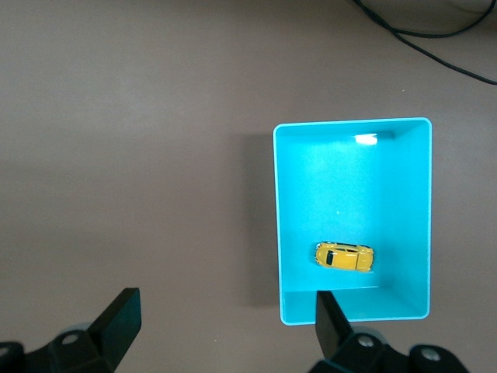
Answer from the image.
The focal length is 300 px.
The estimated width of the yellow beetle car is 1.7 inches.
The estimated depth of the teal bin from the camera is 21.6 inches.
In real life, the yellow beetle car is about 4.1 inches long.
Along the camera's viewing axis, the yellow beetle car is 21.0 inches out.
